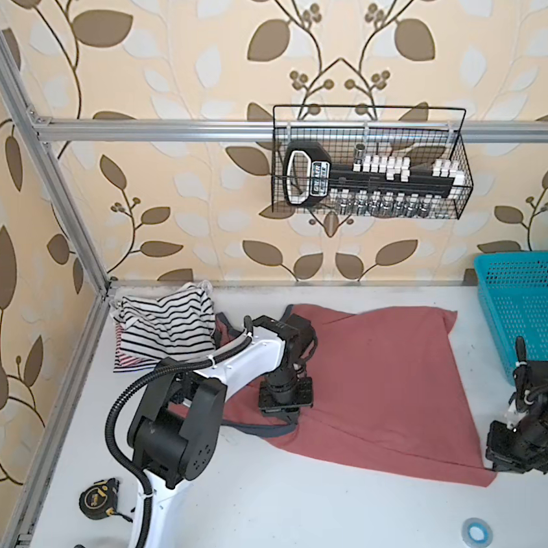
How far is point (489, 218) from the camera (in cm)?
111.5
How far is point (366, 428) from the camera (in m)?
0.951
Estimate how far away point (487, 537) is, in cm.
83.9
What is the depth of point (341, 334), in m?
1.124
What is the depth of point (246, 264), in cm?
121.6
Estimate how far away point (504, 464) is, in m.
0.813
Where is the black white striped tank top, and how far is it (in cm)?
(157, 329), 105.0 cm
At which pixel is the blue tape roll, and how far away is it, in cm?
(477, 535), 84.2 cm
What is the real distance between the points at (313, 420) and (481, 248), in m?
0.613
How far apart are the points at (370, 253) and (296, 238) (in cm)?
19.3
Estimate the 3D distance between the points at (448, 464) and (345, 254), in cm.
55.5
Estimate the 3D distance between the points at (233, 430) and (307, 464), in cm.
16.2
